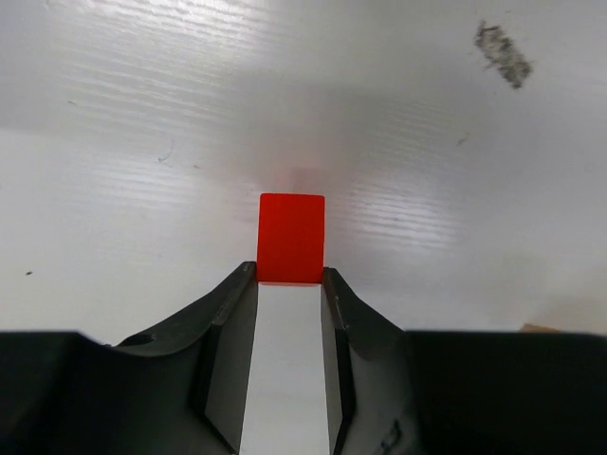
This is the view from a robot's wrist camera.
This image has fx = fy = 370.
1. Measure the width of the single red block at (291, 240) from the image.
2.5 centimeters
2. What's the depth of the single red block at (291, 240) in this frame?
13.9 centimeters
